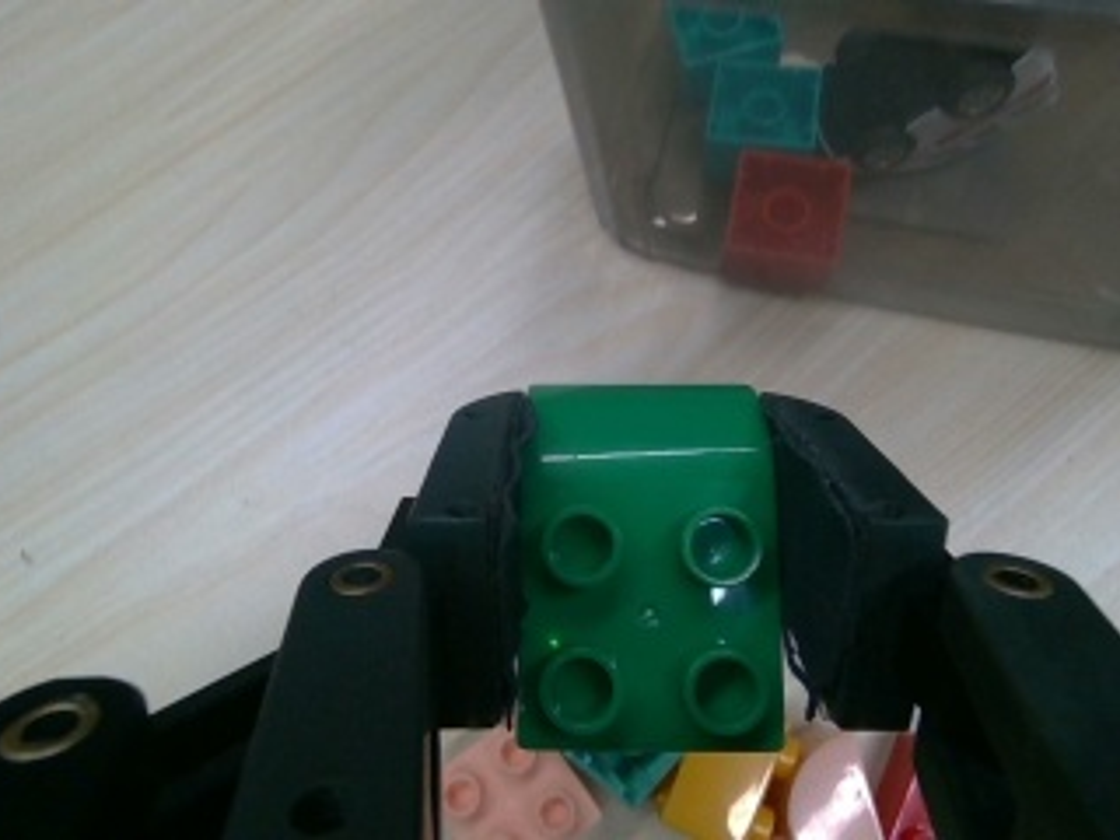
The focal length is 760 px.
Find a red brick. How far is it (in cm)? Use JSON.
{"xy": [785, 215], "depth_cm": 19.1}
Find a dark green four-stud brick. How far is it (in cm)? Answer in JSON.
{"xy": [642, 565], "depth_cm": 9.4}
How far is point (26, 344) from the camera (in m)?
0.26
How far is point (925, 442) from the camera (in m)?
0.22
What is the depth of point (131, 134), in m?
0.28
